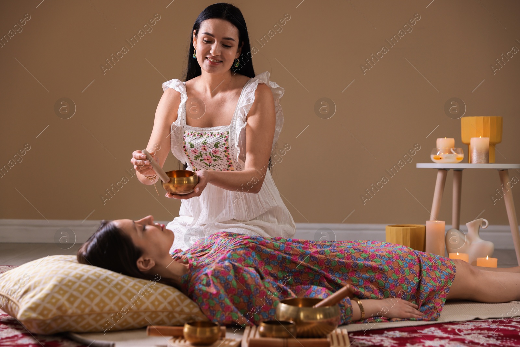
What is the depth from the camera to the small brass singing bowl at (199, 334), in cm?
129.0
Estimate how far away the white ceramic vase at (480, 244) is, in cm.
257.6
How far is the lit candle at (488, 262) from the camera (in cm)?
246.1
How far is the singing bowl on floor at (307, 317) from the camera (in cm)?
128.5
